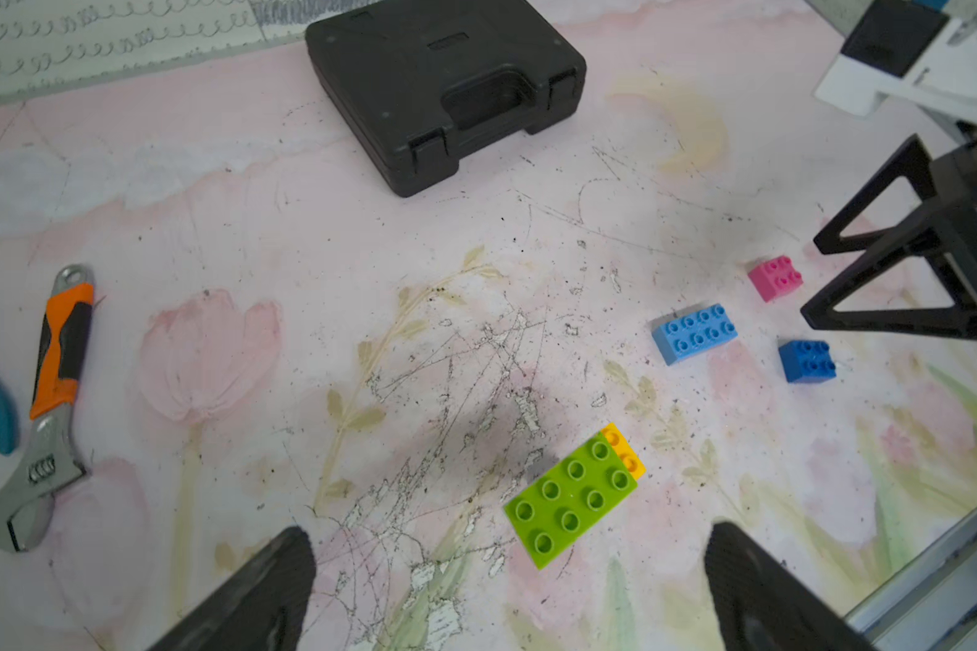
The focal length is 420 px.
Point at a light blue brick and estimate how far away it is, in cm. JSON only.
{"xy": [701, 331], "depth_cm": 36.2}
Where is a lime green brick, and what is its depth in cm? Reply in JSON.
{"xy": [577, 492], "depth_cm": 20.9}
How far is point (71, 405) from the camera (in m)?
0.307
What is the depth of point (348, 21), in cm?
41.4
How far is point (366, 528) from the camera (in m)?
0.298
